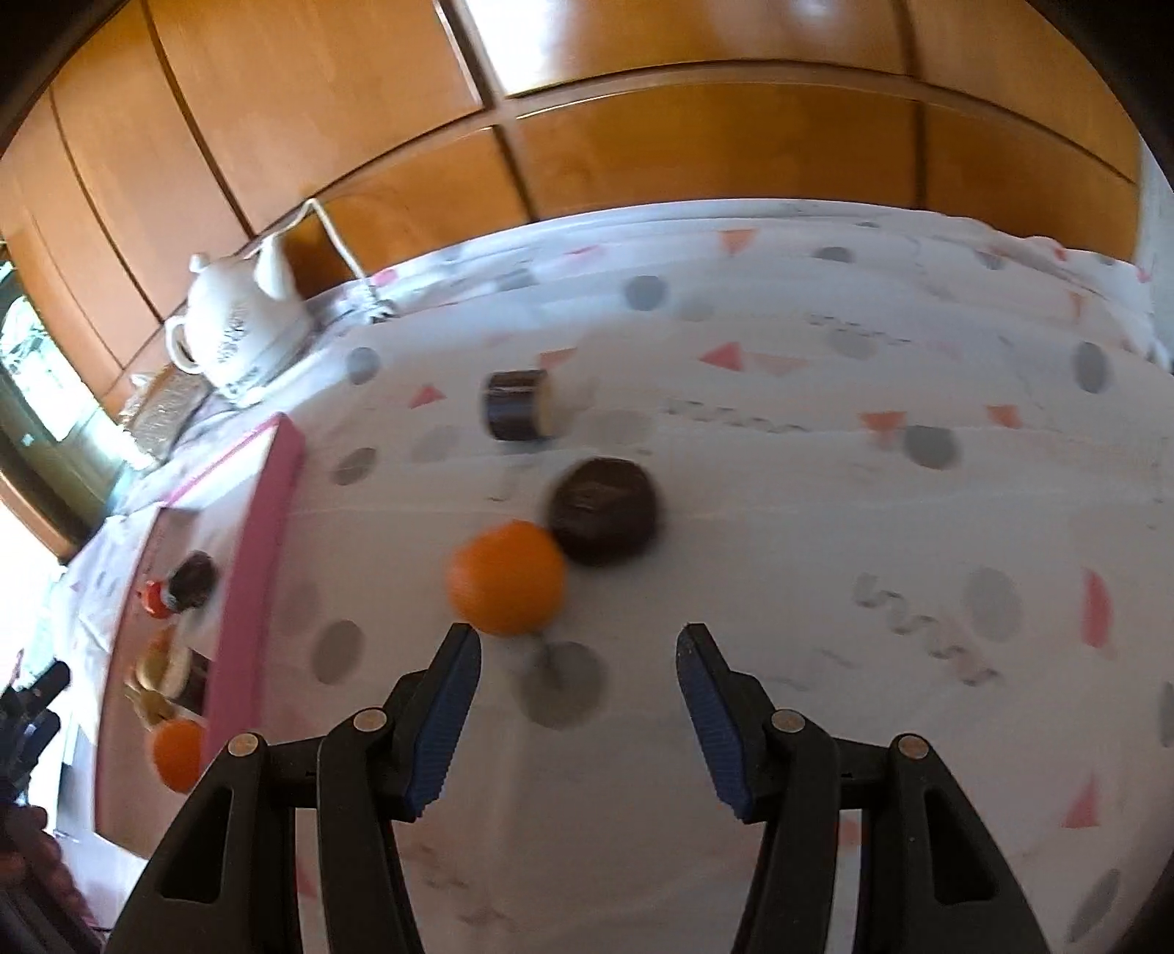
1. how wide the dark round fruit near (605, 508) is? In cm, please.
4.0 centimetres
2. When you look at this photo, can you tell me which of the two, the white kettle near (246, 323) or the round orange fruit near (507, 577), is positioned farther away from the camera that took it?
The white kettle
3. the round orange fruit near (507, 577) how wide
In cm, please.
4.0 centimetres
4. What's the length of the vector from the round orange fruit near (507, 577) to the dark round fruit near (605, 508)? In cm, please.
4.3 centimetres
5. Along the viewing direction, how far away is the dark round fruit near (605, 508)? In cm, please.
15.8 centimetres
